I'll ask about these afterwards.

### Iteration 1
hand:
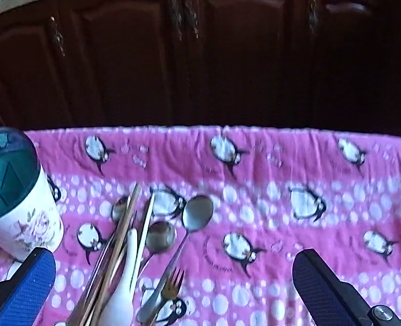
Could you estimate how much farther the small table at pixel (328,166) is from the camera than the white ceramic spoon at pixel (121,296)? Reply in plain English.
Around 0.107 meters deeper.
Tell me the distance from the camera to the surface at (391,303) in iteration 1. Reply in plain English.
Its depth is about 0.253 meters.
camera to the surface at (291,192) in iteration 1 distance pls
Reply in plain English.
Looks like 0.377 meters.

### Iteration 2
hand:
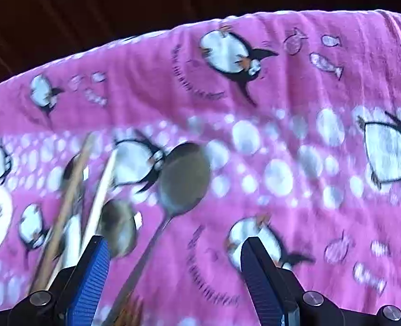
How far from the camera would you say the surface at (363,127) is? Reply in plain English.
Approximately 0.169 meters.
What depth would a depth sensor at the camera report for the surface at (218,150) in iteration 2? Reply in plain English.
The surface at (218,150) in iteration 2 sits about 0.203 meters away.
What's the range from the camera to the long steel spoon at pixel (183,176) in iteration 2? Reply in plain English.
It's about 0.200 meters away.

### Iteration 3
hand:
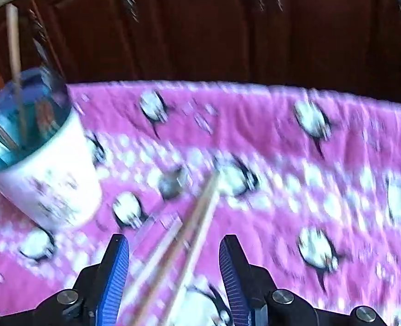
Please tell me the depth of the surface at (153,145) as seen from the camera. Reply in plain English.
Approximately 0.345 meters.
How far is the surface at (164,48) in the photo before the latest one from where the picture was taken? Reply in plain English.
Looks like 0.212 meters.
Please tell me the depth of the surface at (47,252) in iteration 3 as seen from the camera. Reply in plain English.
The depth is 0.260 meters.
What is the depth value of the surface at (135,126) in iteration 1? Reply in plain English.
The surface at (135,126) in iteration 1 sits about 1.083 meters away.
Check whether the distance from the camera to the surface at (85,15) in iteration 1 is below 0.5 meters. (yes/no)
No.
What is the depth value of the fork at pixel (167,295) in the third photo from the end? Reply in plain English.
Roughly 0.290 meters from the viewpoint.
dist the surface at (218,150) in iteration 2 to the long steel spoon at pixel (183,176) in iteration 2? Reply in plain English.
Roughly 0.031 meters.
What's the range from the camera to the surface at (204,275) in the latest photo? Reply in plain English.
0.229 meters.
